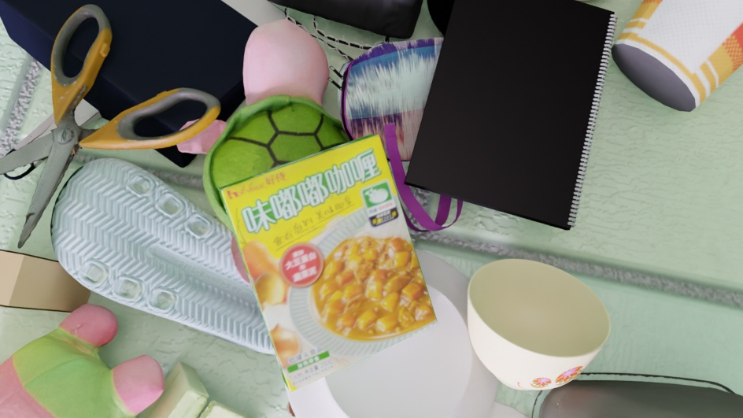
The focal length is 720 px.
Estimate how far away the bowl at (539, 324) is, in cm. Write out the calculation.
Edges: (467, 324), (610, 324)
Real size ≈ 12.0 cm
Apparent size = 610 − 467 = 143 px
Depth = focal length × real size ÷ apparent size = 720 × 12.0 ÷ 143 = 60.4 cm
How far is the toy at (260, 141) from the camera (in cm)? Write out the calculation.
Edges: (181, 151), (320, 45)
Real size ≈ 15.4 cm
Apparent size = √((320 − 181)² + (151 − 45)²) = 175 px
Depth = focal length × real size ÷ apparent size = 720 × 15.4 ÷ 175 = 63.4 cm
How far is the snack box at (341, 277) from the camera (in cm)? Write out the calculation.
Edges: (297, 160), (367, 356)
Real size ≈ 16.5 cm
Apparent size = √((367 − 297)² + (356 − 160)²) = 208 px
Depth = focal length × real size ÷ apparent size = 720 × 16.5 ÷ 208 = 57.1 cm
